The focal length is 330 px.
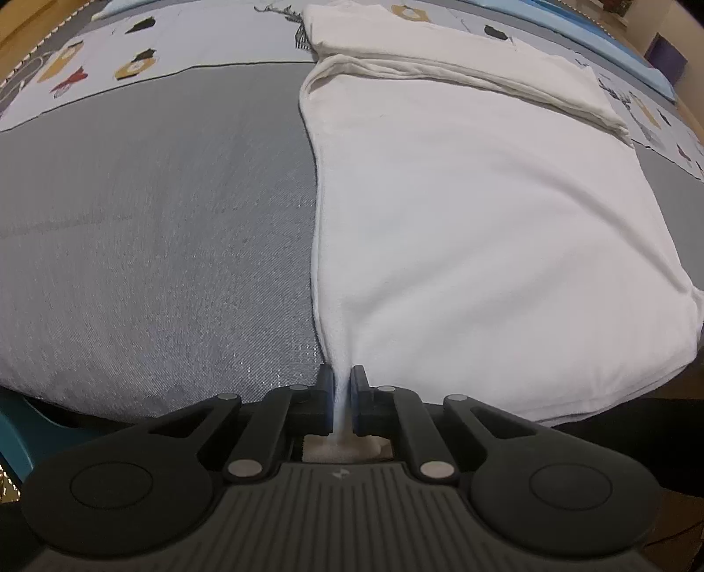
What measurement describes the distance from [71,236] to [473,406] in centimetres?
28.2

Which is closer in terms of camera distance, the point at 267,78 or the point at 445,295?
the point at 445,295

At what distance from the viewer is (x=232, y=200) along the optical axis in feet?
0.682

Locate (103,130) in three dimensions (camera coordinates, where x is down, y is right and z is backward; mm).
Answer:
(-162, -237, -228)

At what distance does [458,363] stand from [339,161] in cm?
15.8

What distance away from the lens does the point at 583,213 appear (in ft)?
0.768

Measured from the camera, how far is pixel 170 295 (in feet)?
0.593

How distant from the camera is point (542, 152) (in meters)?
0.253

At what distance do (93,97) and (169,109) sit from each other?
145 mm

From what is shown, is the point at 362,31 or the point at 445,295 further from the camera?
the point at 362,31

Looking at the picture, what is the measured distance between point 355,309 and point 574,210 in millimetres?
224

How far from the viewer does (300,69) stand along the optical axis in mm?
270

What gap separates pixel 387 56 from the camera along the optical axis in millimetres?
272

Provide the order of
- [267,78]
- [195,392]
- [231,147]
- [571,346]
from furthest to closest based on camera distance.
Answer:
1. [267,78]
2. [231,147]
3. [571,346]
4. [195,392]

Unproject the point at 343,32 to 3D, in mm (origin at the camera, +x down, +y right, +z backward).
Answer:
(-295, 0, -284)

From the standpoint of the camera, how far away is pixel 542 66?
32.8 centimetres

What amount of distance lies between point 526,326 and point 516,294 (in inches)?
0.86

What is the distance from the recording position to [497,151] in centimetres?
23.9

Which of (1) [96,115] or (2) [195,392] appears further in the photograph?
(1) [96,115]

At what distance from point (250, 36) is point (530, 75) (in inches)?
14.02

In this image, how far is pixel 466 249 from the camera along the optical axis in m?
0.204

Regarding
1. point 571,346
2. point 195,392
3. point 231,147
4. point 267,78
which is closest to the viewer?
point 195,392

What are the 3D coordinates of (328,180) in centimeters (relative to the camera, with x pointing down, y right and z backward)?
(-7.7, -1.0, -21.5)
